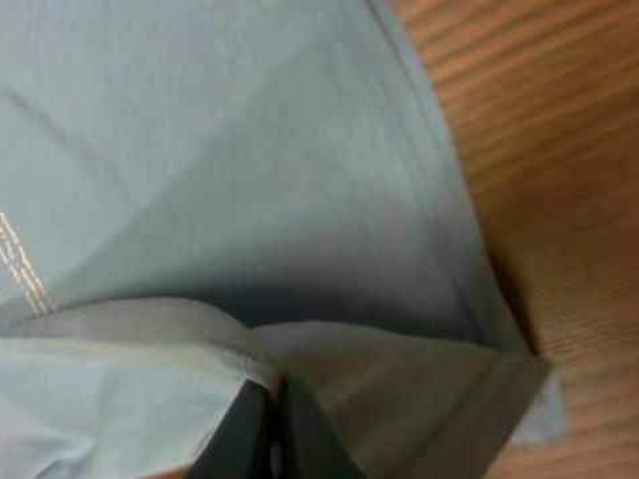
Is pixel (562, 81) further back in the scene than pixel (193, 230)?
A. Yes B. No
B

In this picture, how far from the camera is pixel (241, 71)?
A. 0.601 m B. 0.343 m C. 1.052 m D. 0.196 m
D

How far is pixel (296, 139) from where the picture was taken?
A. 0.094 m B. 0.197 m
B

